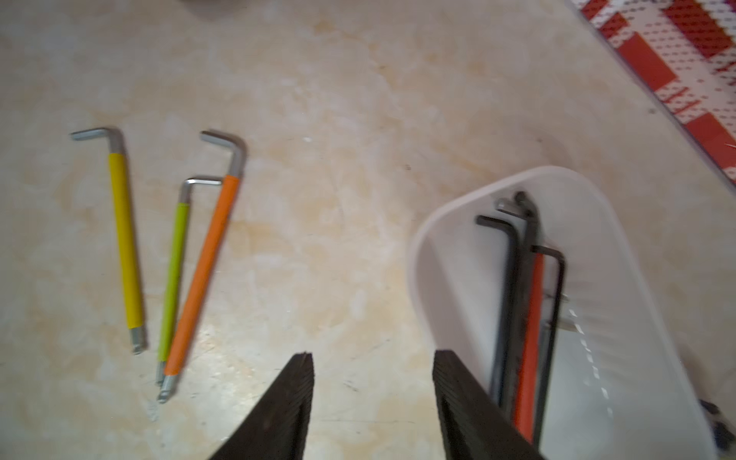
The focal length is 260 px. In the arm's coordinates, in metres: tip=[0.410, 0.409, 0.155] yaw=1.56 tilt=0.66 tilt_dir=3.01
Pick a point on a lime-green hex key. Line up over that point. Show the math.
Lime-green hex key: pixel (200, 179)
Where the gripper would land: (355, 320)
Error right in the picture ≈ -0.142 m
Error up in the picture ≈ 0.115 m
Picture right, in the arm's axes = (cos(yaw), sin(yaw)) = (cos(1.56), sin(1.56)) = (0.011, 1.000)
Picture up, in the arm's axes = (-sin(yaw), cos(yaw)) = (-1.000, 0.011)
Move = error right × picture right + error up × picture up = -0.142 × (0.011, 1.000) + 0.115 × (-1.000, 0.011) = (-0.117, -0.141) m
Target = tip + move = (0.410, 0.409) + (-0.117, -0.141) = (0.293, 0.268) m
Length of the move = √((-0.117)² + (-0.141)²) = 0.183 m
Lined up already (within 0.02 m)? 0.183 ≥ 0.02, so no
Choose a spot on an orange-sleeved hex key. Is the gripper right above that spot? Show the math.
Orange-sleeved hex key: pixel (218, 138)
Where the gripper would land: (355, 320)
Error right in the picture ≈ -0.129 m
Error up in the picture ≈ 0.153 m
Picture right, in the arm's axes = (cos(yaw), sin(yaw)) = (cos(1.56), sin(1.56)) = (0.011, 1.000)
Picture up, in the arm's axes = (-sin(yaw), cos(yaw)) = (-1.000, 0.011)
Move = error right × picture right + error up × picture up = -0.129 × (0.011, 1.000) + 0.153 × (-1.000, 0.011) = (-0.154, -0.127) m
Target = tip + move = (0.410, 0.409) + (-0.154, -0.127) = (0.256, 0.282) m
Length of the move = √((-0.154)² + (-0.127)²) = 0.200 m
Lined up (within 0.02 m)? 0.200 ≥ 0.02, so no
